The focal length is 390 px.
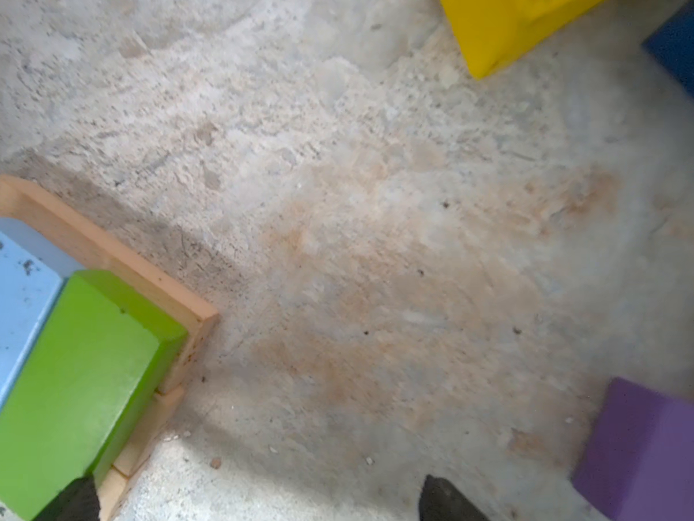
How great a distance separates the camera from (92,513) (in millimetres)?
75

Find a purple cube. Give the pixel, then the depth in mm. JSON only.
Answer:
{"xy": [682, 469], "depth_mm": 103}

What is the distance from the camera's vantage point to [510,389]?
117 millimetres

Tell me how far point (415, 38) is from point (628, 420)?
104 mm

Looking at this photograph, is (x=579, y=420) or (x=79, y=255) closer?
(x=79, y=255)

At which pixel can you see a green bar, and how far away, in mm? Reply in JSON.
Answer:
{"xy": [76, 386], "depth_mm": 81}

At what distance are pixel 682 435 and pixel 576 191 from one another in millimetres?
56

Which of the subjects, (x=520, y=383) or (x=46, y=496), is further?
(x=520, y=383)

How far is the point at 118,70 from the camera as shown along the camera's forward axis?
11.0 cm

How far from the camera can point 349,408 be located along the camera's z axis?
114 millimetres

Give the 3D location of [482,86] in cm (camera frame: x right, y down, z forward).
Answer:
(3.3, -4.2, 11.6)

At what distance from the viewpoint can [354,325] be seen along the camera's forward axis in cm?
11.4

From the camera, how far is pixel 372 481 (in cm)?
11.5

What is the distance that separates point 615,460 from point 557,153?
7.1 cm

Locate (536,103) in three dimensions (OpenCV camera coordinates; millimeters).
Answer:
(46, -38, 117)

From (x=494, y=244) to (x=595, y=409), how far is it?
1.86 inches

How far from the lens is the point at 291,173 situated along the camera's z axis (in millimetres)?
113

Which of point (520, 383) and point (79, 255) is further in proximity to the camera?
point (520, 383)

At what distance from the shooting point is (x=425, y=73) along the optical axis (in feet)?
0.38
